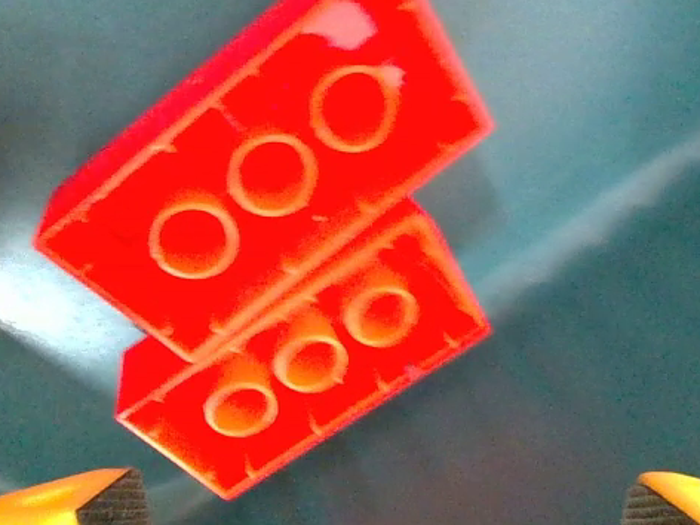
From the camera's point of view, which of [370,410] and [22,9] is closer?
[22,9]

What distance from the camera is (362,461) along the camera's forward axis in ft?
0.43

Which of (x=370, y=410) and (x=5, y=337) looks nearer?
(x=5, y=337)

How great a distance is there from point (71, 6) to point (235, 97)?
31 millimetres

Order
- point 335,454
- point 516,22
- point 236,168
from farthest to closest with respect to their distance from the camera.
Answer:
1. point 335,454
2. point 516,22
3. point 236,168

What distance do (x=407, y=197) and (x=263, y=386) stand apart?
0.144 ft

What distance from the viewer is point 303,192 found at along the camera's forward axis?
92 mm

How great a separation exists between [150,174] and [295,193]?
0.070ft

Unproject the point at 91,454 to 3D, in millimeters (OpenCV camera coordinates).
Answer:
(-58, 43, 132)

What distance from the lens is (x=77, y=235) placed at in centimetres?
8.8

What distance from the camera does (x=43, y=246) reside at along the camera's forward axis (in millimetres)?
84

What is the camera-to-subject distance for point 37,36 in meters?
0.09

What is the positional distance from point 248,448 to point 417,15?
86mm

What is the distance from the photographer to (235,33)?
0.10 m

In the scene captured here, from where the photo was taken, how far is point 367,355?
0.11 metres

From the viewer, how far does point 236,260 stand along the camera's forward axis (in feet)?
0.32

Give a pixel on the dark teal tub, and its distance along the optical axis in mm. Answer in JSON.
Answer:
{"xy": [651, 104], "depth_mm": 130}

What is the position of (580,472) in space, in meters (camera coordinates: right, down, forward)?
(0.045, 0.041, 0.110)
